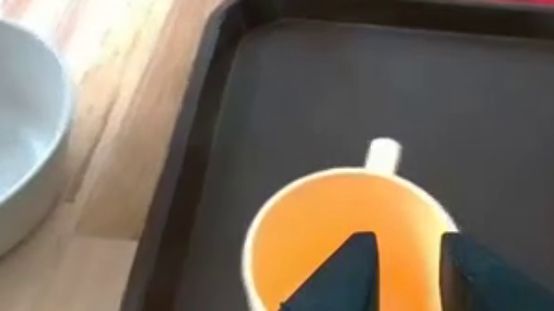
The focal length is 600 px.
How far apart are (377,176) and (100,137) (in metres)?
0.210

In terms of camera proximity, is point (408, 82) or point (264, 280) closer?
point (264, 280)

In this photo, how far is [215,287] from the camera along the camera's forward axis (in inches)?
12.82

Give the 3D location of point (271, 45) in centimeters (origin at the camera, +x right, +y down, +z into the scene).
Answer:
(-0.2, -8.2, 45.3)

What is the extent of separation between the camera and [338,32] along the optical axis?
46.2 cm

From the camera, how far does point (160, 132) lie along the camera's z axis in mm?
400

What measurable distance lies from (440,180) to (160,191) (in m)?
0.167

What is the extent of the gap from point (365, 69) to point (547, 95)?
0.440 ft

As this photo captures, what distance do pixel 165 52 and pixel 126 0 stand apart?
0.232 ft

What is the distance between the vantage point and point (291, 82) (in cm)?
42.7

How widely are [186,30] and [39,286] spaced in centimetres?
21.7

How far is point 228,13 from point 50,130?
0.147 m

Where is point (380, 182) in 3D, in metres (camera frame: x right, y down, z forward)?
(0.045, 0.012, 0.257)

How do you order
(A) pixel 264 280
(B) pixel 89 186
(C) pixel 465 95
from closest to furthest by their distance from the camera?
(A) pixel 264 280 → (B) pixel 89 186 → (C) pixel 465 95

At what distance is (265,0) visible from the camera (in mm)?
461

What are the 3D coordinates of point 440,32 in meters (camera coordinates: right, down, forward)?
(0.129, -0.097, 0.461)

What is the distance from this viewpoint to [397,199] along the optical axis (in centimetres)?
25.7

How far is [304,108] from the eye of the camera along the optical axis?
0.411 m

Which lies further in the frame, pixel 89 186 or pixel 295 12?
pixel 295 12

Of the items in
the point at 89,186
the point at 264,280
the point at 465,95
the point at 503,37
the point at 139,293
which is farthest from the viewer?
the point at 503,37

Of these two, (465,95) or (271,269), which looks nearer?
(271,269)

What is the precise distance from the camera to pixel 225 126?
0.401 metres

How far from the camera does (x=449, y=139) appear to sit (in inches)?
15.32
